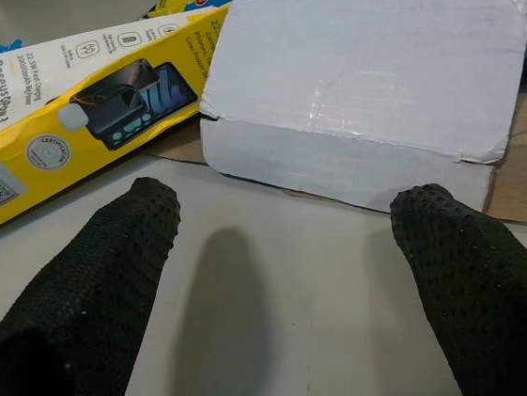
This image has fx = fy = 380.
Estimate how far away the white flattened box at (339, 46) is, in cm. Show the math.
Physical size ~ 9.8 cm
Edges: (225, 19), (519, 89)
Apparent size = sqrt((519 - 225)**2 + (89 - 19)**2) = 302 px
Depth = focal length * physical size / apparent size = 380 * 9.8 / 302 = 12.3 cm
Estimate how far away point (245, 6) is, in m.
0.140
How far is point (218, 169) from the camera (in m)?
0.149
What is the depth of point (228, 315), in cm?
11.0
